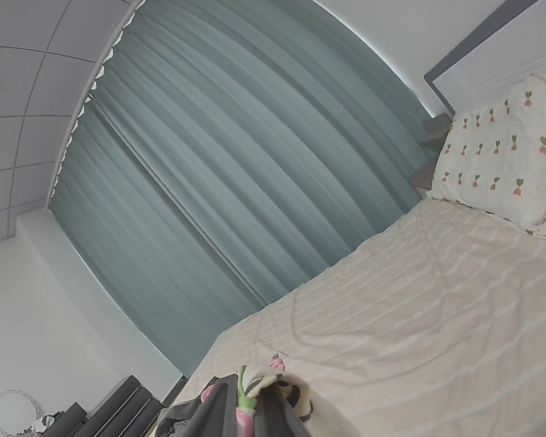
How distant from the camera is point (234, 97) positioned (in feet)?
4.907

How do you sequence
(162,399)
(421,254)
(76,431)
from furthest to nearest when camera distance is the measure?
(162,399)
(76,431)
(421,254)

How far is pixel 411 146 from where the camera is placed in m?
1.386

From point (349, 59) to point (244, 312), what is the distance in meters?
1.960

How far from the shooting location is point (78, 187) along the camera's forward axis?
2.045 m

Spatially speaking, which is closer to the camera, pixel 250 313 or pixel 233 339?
pixel 233 339

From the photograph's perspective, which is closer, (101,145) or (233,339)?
(233,339)

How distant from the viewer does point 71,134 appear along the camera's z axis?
1.912 m

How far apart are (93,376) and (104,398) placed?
1.084 feet

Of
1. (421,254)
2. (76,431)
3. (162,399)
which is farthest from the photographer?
(162,399)

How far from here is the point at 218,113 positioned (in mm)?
1544

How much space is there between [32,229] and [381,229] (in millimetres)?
3555

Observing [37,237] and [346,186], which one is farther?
[37,237]

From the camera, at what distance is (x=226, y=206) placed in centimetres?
168.5

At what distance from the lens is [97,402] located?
63.80 inches

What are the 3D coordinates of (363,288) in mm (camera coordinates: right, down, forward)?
(341, 251, 838)

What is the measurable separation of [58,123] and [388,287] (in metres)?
2.898

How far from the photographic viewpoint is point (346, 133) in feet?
4.603

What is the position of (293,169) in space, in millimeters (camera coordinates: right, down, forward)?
(132, -313, 1518)

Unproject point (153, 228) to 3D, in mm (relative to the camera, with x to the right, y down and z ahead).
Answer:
(-1038, 64, 1896)

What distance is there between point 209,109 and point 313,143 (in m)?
0.743

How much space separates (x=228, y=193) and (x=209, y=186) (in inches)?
6.17

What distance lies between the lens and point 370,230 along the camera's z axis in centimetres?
148.1
